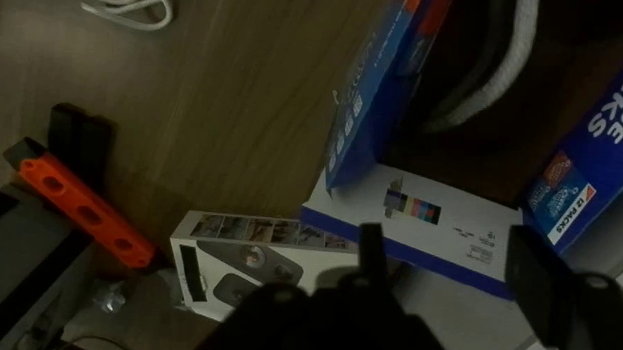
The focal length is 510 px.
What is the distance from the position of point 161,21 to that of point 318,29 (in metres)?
0.161

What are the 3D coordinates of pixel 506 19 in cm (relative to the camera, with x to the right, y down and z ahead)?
(18.1, -14.5, 46.7)

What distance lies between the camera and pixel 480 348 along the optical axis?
419 millimetres

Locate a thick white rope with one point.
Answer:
(520,36)

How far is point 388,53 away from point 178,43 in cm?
33.2

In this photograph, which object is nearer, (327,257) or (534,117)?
(534,117)

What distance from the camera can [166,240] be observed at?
699 mm

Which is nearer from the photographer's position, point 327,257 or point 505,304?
point 505,304

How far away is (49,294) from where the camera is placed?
620mm

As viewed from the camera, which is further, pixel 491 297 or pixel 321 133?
pixel 321 133

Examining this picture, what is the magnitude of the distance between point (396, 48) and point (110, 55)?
40.4 cm

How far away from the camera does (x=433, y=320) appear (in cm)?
53.0

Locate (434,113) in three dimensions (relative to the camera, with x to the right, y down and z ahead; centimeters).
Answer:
(12.8, -6.3, 52.7)

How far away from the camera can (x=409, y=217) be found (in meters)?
0.355

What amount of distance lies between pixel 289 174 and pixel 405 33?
14.02 inches

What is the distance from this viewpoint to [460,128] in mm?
533

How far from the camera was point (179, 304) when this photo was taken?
691 mm

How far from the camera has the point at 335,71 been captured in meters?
0.535
